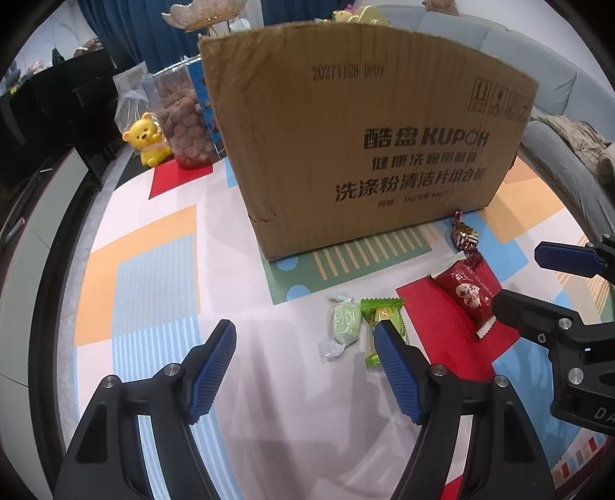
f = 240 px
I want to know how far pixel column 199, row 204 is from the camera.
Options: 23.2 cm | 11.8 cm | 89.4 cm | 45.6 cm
23.2 cm
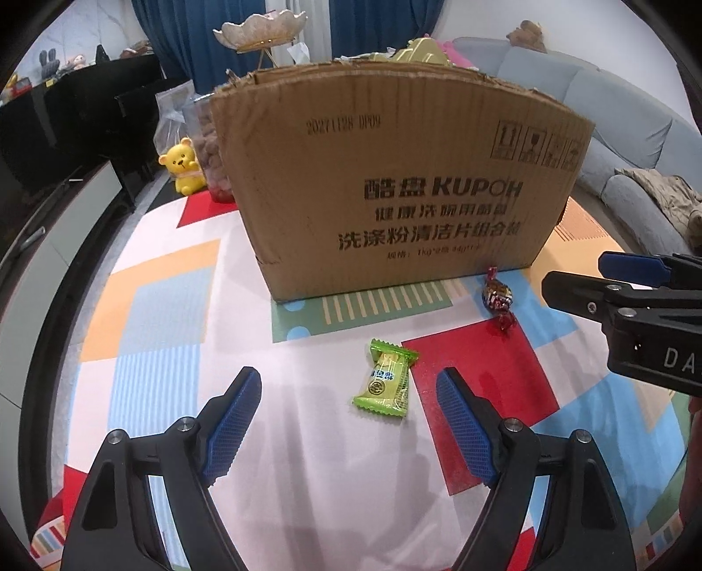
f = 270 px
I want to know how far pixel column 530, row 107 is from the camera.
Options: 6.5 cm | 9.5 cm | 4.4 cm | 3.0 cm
9.5 cm
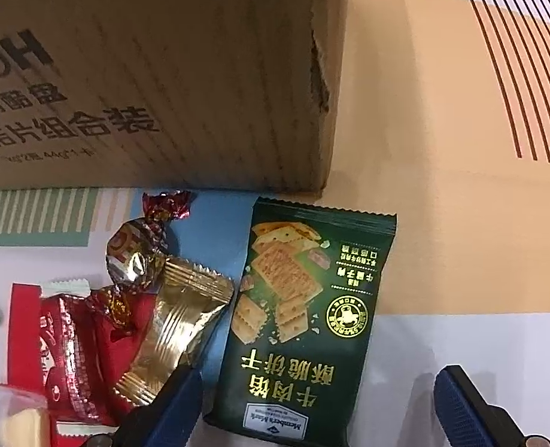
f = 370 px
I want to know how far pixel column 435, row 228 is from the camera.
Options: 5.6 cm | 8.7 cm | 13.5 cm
13.5 cm
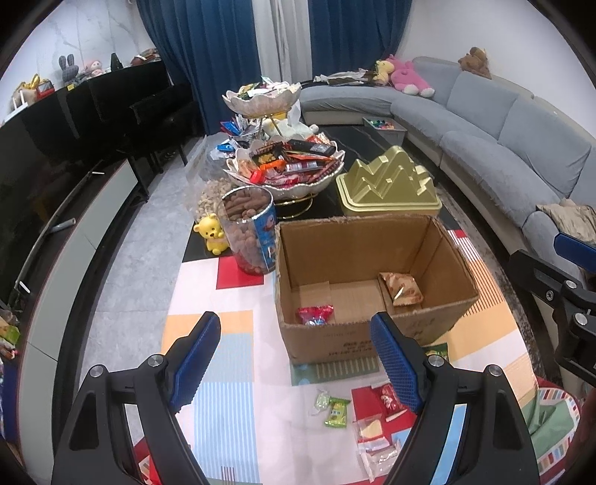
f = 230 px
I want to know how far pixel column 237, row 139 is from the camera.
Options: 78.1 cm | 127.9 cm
78.1 cm
